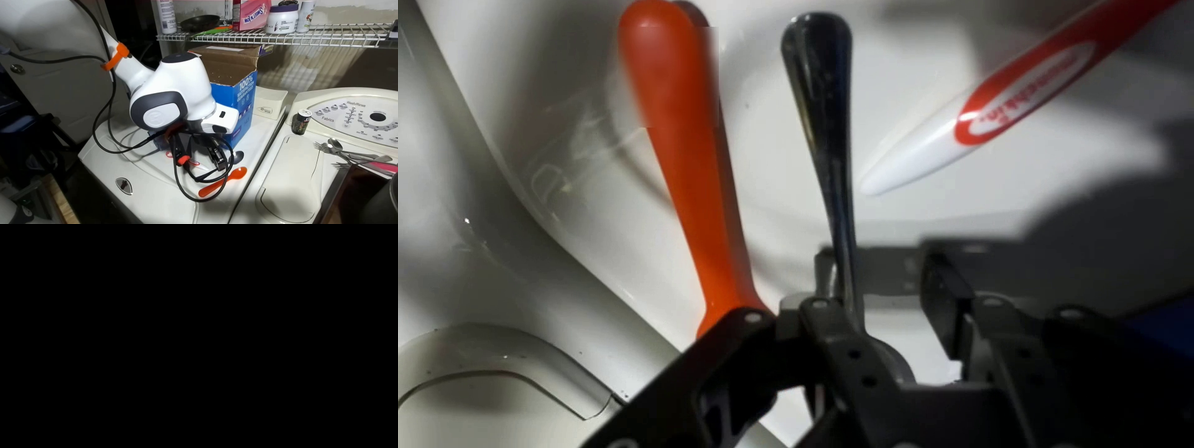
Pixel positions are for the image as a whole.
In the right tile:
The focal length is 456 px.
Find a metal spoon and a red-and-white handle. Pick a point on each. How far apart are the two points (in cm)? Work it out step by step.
Metal spoon: at (824, 100), depth ≈ 13.6 cm
Red-and-white handle: at (1020, 102), depth ≈ 12.5 cm
Gap in the image plane ≈ 5.3 cm
Depth gap = 13.6 - 12.5 = 1.1 cm
Straight-line distance = √(gap in the image plane² + depth gap²) = √(5.3² + 1.1²) = 5.4 cm
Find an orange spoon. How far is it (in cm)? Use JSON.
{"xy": [687, 156], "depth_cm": 14.6}
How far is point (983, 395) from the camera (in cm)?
9.4
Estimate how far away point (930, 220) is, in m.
0.162
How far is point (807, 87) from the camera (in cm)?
13.4
